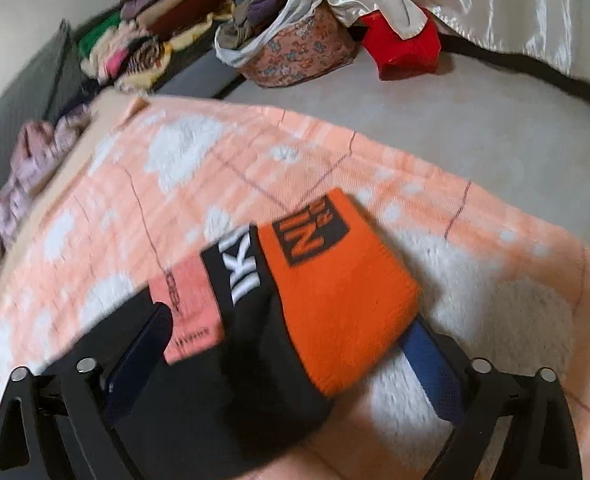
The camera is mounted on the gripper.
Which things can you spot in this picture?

I can see a folded black and orange garment, a peach patterned cloth, a red piece of fabric, a pile of colourful fabrics, a shiny silvery material and two gripper fingers.

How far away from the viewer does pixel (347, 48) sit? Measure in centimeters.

103.6

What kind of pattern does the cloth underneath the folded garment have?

It is peach with pale whitish patches and thin dark lines running across it.

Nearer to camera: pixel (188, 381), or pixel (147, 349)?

pixel (147, 349)

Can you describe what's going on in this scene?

A folded piece of dark clothing with an orange section lies on a peach-coloured patterned cloth, with the gripper's two fingers reaching in from the bottom corners. Behind it are a grey surface and piles of other fabrics in various colours.

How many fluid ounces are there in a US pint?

There are 16 US fluid ounces in a US pint.

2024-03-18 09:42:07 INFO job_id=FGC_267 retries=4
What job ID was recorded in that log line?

The job ID recorded is FGC_267.

